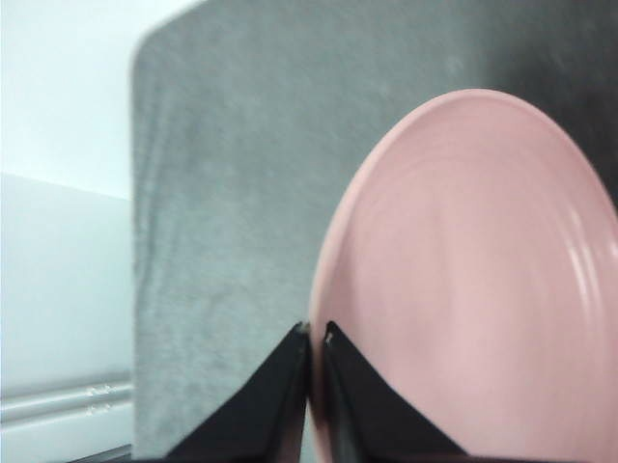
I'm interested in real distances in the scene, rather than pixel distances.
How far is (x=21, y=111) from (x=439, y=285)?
86.7cm

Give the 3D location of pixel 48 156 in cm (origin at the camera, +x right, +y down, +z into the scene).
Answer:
(-61.5, -17.4, 101.3)

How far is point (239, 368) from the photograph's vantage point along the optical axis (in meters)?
0.473

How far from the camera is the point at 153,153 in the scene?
59.9 centimetres

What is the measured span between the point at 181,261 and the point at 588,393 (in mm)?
446

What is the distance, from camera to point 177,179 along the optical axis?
0.566 meters

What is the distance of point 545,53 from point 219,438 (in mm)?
380

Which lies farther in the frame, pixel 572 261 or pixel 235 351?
pixel 235 351

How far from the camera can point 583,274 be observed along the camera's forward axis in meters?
0.231

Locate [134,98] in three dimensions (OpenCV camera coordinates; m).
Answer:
(-0.262, -0.193, 0.637)

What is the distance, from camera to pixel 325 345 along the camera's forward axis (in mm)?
108

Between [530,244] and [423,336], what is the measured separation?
0.082 metres

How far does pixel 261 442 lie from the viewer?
0.234ft

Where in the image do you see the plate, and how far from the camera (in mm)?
(473, 280), 208 mm

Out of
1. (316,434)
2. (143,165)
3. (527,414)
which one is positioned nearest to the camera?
(316,434)

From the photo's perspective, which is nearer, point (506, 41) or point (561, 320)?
point (561, 320)

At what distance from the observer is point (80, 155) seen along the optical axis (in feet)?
3.350

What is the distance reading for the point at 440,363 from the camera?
19.4 centimetres
